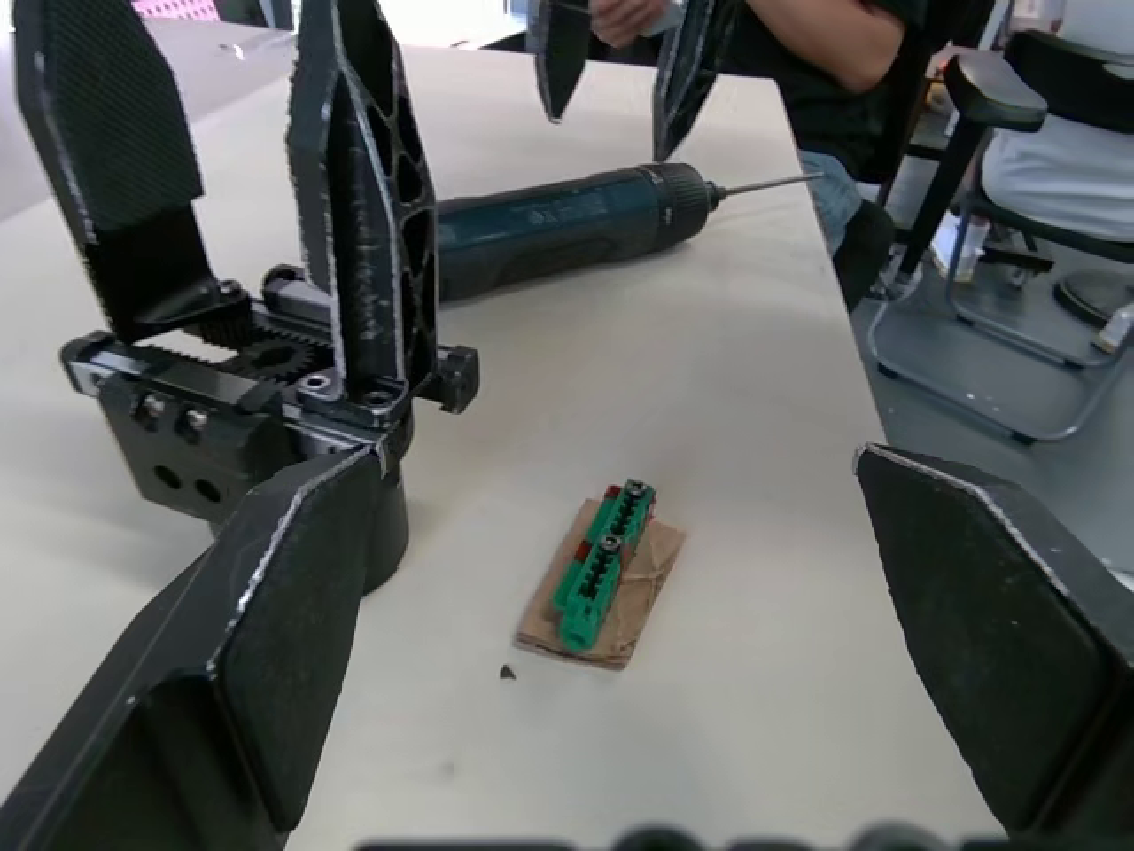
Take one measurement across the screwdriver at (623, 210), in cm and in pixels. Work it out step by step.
Physical size ≈ 3.9 cm
Edges: (614, 170), (634, 257)
Apparent size = sqrt((634 - 614)^2 + (257 - 170)^2) = 89 px
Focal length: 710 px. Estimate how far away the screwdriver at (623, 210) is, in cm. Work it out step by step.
Depth = focal length * physical size / apparent size = 710 * 3.9 / 89 = 31.1 cm
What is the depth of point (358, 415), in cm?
13.5
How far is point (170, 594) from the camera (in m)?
0.065
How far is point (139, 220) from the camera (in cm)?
14.0
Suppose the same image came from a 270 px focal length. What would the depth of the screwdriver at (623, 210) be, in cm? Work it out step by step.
Depth = focal length * physical size / apparent size = 270 * 3.9 / 89 = 11.8 cm
